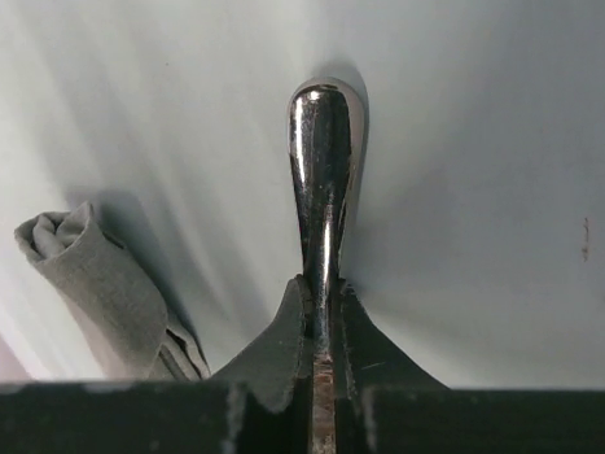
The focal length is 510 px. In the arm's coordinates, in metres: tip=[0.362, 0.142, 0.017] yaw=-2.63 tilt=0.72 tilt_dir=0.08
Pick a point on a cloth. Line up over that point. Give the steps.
Cloth: at (136, 336)
Where the gripper would land: (333, 282)
Gap right in the image: about -0.088 m
Gap up in the image: about -0.061 m
Image right, in the arm's axes = (cos(yaw), sin(yaw)) = (cos(-2.63), sin(-2.63)) = (-0.872, -0.490)
Image up, in the arm's axes = (-sin(yaw), cos(yaw)) = (0.490, -0.872)
Move = gap right * image right + gap up * image up = -0.088 * (-0.872, -0.490) + (-0.061) * (0.490, -0.872) = (0.047, 0.096) m
Goal = tip + move = (0.362, 0.142) + (0.047, 0.096) = (0.409, 0.238) m
Length of the move = sqrt(0.047^2 + 0.096^2) = 0.107 m
Lined up before the move (within 0.02 m)? 0.107 >= 0.02, so no
